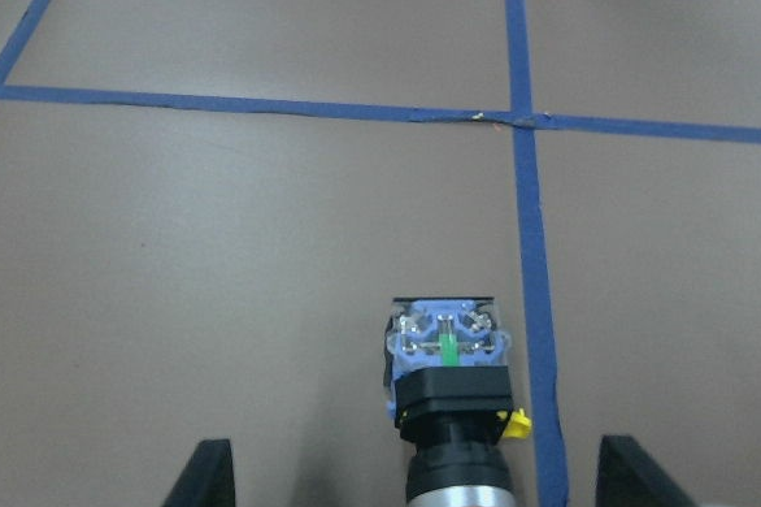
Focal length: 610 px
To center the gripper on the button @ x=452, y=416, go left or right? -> I'm going with right.
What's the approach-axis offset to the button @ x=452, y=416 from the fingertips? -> Approximately 12 millimetres.
